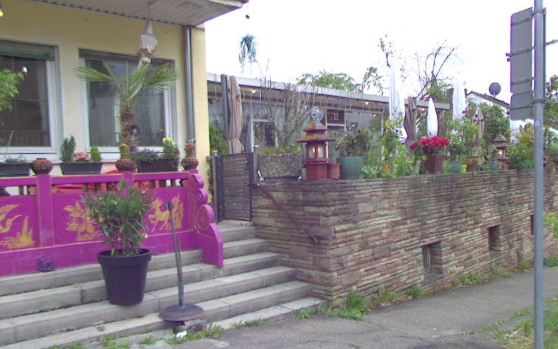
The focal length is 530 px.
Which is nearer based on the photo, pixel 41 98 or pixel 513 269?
pixel 41 98

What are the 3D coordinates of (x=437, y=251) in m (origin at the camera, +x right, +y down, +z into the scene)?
(2.78, 1.31, 9.38)

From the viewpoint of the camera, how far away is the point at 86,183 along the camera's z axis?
21.0ft

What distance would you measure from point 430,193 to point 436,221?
490 millimetres

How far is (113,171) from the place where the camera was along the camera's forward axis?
6.32 meters

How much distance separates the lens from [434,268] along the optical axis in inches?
369

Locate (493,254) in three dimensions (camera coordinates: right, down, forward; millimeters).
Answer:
(4416, 1595, 11054)

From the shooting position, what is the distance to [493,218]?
11228mm

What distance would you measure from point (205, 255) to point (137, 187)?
4.05ft

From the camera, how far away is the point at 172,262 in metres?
6.63

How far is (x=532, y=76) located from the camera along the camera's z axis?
17.0 ft

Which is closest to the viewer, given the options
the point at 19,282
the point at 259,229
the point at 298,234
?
the point at 19,282

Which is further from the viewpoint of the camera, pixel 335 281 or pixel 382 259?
pixel 382 259

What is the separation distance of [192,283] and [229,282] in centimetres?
45

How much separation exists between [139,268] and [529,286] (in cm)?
742

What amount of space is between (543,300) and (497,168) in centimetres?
386

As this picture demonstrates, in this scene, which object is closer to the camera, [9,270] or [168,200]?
[9,270]

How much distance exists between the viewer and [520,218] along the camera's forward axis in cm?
1231

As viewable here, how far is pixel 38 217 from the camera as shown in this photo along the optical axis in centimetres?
577

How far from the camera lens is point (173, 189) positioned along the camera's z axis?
273 inches

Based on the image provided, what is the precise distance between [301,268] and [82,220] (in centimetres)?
289

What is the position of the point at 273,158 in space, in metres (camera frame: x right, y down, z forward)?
(-0.08, -0.21, 7.50)

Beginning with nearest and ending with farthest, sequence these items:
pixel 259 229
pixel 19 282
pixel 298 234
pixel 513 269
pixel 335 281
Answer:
pixel 19 282 < pixel 335 281 < pixel 298 234 < pixel 259 229 < pixel 513 269
